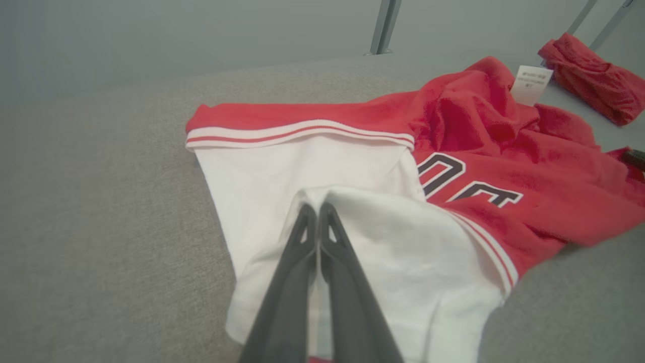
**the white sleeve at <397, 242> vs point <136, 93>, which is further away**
point <136, 93>

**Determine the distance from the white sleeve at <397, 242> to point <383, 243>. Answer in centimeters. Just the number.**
0.7

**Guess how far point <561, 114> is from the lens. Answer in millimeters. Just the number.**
193

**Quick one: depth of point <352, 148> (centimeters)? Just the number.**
16.4

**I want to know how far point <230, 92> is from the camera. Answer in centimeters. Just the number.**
25.2

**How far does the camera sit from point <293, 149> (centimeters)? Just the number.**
16.7

